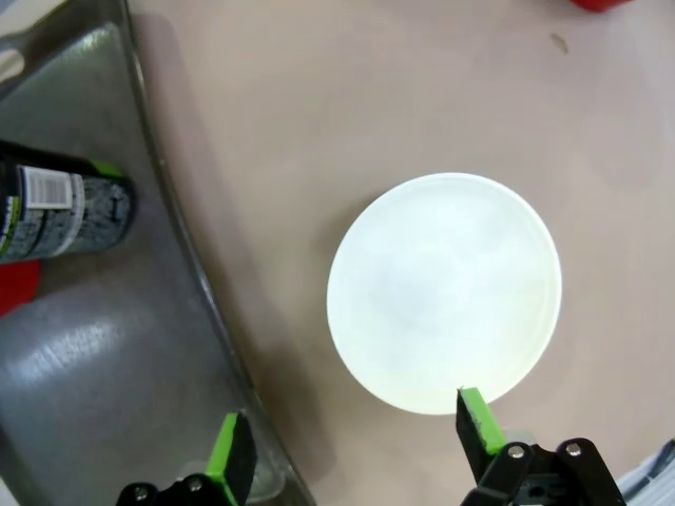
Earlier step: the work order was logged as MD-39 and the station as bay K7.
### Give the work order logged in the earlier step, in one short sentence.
The work order was logged as MD-39.

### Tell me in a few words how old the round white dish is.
Can't tell from the photo.

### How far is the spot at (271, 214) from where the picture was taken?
The distance between the lens and the spot at (271, 214) is 208 mm.

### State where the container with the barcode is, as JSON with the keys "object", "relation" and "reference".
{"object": "container with the barcode", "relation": "in", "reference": "grey metal tray"}

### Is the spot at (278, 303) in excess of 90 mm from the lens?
Yes.

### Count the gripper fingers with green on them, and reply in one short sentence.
There are two gripper fingers with green on them.

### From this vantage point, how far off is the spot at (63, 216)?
The spot at (63, 216) is at a depth of 134 mm.

